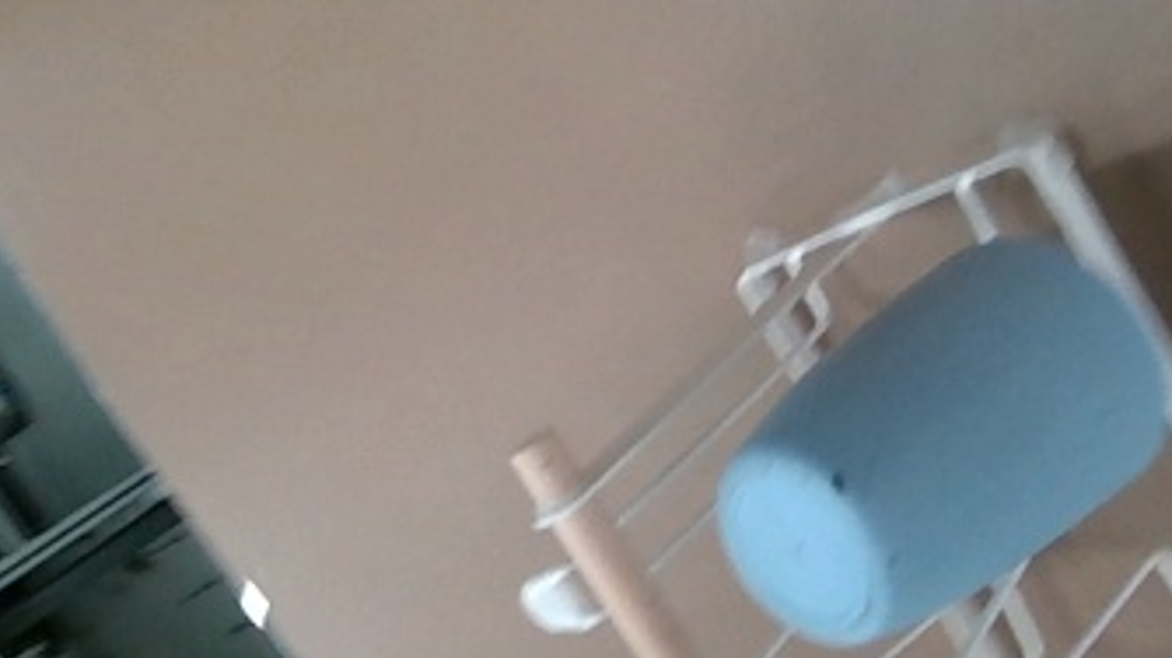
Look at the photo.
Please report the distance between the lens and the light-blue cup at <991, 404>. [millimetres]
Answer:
Looks like 317 millimetres.
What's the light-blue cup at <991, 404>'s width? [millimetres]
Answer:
About 67 millimetres, judging by the image.
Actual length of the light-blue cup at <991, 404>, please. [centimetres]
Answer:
My estimate is 11.9 centimetres.
